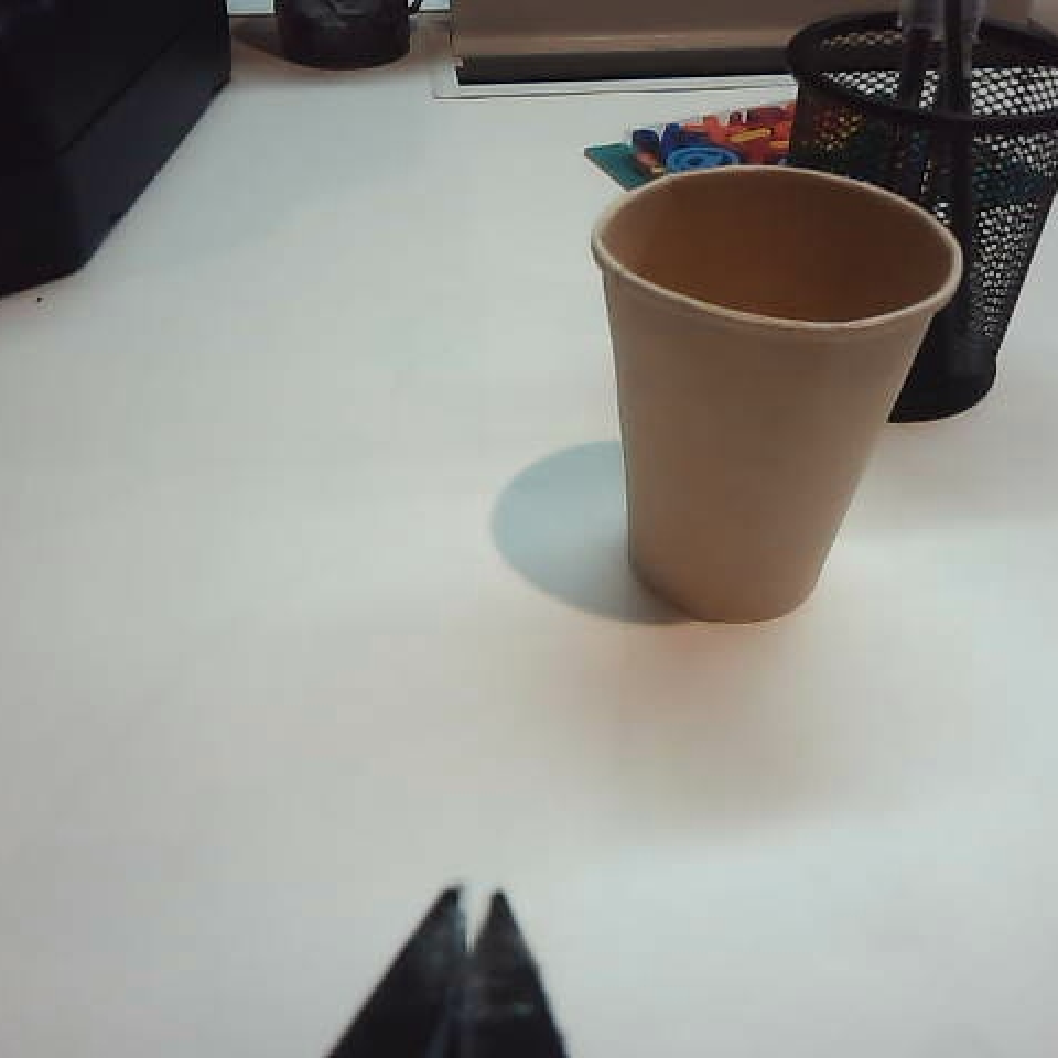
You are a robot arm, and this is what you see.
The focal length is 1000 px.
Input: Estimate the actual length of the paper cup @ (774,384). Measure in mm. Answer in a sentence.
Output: In the real world, the longest dimension of the paper cup @ (774,384) is about 106 millimetres.
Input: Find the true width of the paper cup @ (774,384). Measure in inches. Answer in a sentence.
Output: To fit around the paper cup @ (774,384), the fingers should spread 2.5 inches.
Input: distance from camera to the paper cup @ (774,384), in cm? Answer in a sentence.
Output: From the lens, the paper cup @ (774,384) is about 19.7 centimetres away.
